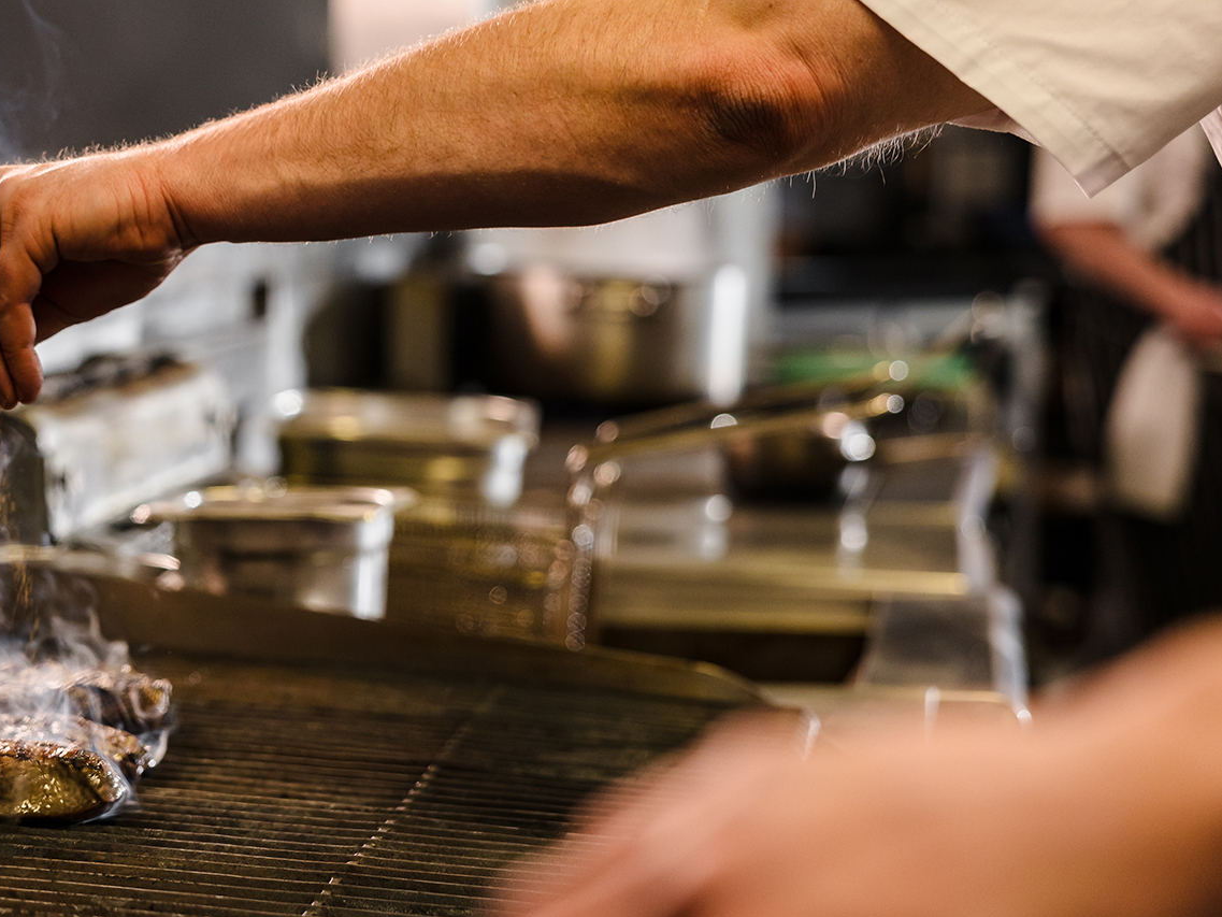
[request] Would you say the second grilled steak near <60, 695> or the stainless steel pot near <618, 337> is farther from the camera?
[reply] The stainless steel pot is deeper.
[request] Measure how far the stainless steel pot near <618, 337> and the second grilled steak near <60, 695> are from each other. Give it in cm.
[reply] Around 135.7 centimeters.
